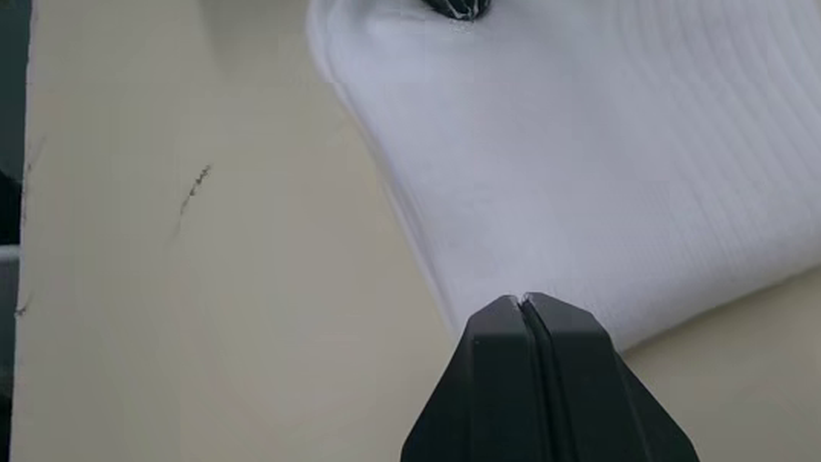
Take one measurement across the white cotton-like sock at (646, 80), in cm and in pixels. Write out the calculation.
True size ≈ 10.3 cm
Opposite edges: (390, 190), (816, 7)
Size in pixels = √((816 - 390)² + (190 - 7)²) = 464 px
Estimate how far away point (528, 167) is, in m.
0.119
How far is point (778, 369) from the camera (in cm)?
10.9
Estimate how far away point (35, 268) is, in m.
0.134
